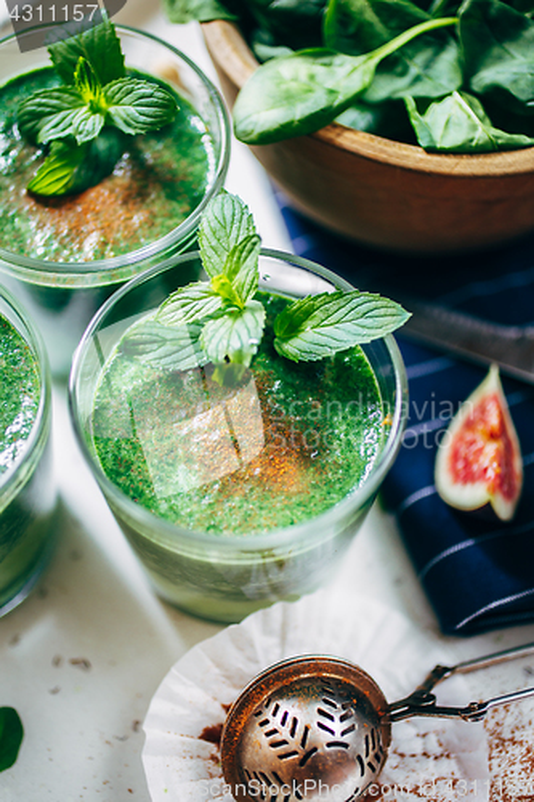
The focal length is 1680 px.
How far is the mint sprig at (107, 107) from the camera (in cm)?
47.9
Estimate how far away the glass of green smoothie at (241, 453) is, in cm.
44.4
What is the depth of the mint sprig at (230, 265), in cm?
43.8
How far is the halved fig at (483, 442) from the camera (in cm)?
48.5
